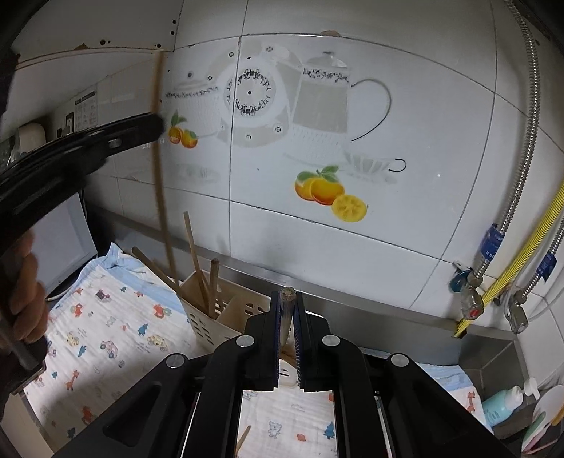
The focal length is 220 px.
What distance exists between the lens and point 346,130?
0.24 m

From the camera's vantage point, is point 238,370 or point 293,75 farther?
point 293,75

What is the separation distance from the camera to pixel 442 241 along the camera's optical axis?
0.25 m

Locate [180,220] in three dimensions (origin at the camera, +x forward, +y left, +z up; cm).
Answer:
(40.2, 19.5, 1.9)

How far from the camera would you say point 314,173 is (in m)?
0.28

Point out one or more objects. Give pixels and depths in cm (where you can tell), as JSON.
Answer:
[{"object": "tiled wall", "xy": [393, 249], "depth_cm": 28.7}, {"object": "yellow hose", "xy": [521, 257]}, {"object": "holder", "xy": [209, 322], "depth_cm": 25.8}, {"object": "loose chopstick", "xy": [242, 442]}, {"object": "bottle", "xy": [503, 402]}]

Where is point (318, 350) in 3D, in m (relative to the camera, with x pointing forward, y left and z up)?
(0.074, -0.014, -0.045)

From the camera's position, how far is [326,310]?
1.143 ft

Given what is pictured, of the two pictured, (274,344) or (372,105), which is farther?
(372,105)

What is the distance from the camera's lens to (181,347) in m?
0.33

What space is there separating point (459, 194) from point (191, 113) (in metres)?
0.39

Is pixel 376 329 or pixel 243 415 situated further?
pixel 376 329

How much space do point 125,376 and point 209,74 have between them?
1.641 feet

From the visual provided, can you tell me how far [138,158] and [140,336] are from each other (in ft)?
1.14

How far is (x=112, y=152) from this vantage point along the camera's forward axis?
0.308 ft

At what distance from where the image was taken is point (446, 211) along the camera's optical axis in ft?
0.77

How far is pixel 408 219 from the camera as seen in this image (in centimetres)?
26.1

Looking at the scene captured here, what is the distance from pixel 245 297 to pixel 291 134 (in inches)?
9.01
